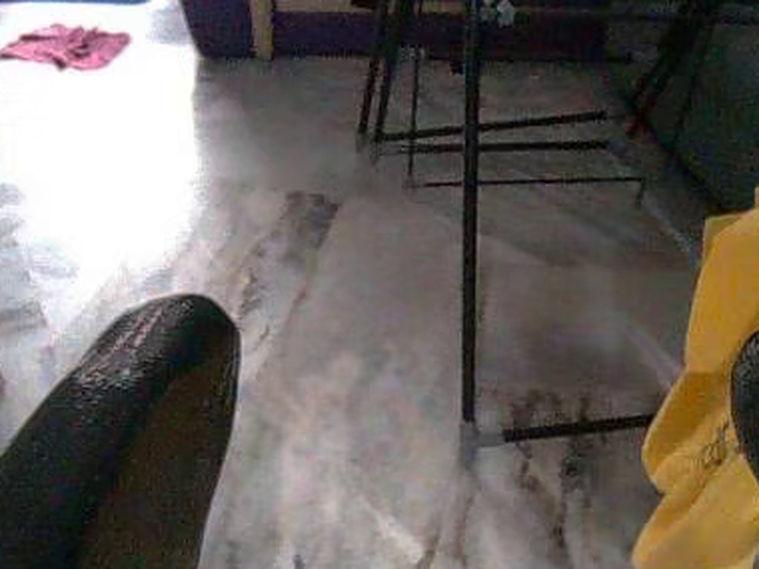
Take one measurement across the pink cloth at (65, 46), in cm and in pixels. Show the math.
True size ~ 23.4 cm
Opposite edges: (16, 41), (119, 53)
Apparent size = sqrt((119 - 16)**2 + (53 - 41)**2) = 104 px
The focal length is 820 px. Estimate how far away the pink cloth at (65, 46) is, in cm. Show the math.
Distance from the camera = focal length * true size / apparent size = 820 * 23.4 / 104 = 184.5 cm
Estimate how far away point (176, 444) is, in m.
0.078
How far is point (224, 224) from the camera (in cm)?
137.8
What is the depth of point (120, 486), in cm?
6.6
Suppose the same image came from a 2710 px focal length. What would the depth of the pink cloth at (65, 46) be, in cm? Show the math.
Distance from the camera = focal length * true size / apparent size = 2710 * 23.4 / 104 = 609.7 cm
